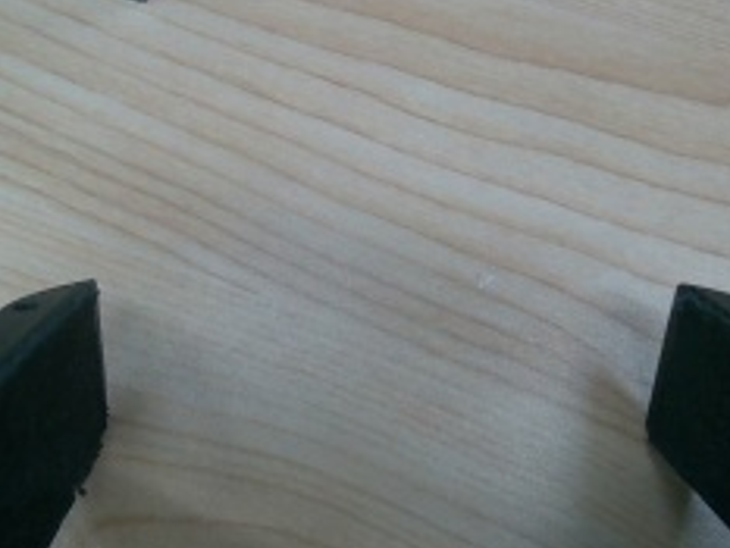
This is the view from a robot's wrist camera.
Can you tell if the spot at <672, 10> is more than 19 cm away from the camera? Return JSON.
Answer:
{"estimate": false}
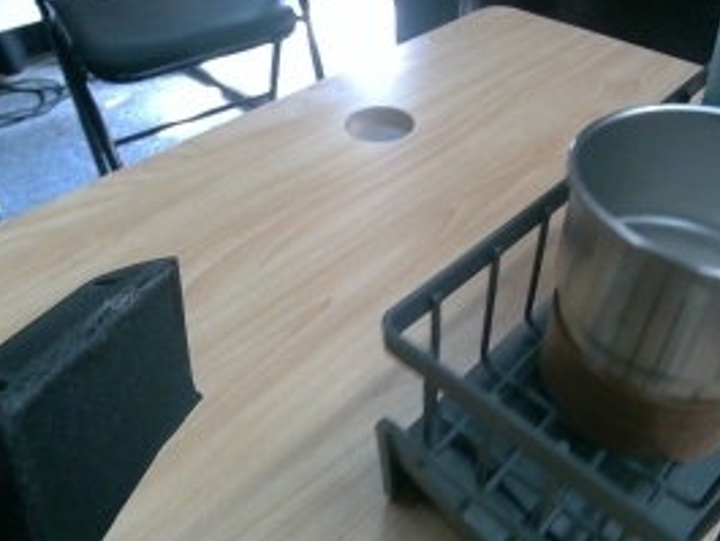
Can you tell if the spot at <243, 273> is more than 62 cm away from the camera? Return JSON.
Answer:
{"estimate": false}
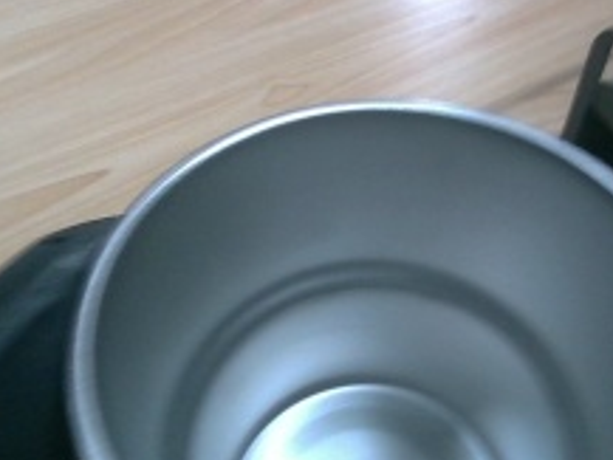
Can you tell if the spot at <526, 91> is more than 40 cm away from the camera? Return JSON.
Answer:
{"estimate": false}
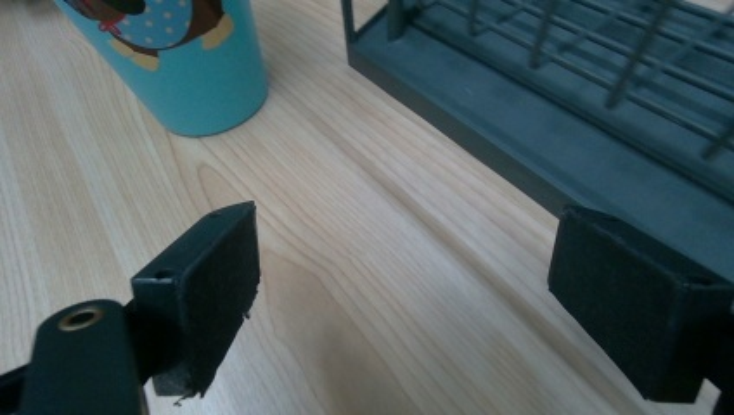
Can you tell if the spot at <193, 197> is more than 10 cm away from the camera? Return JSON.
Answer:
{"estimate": true}
